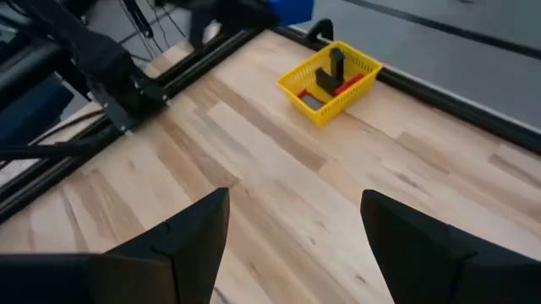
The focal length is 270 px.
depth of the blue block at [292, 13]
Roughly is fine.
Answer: 345 millimeters
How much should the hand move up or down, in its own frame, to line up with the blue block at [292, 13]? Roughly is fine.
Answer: 100 millimeters up
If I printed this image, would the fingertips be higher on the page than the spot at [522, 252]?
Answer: yes
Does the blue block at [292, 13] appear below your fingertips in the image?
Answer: no
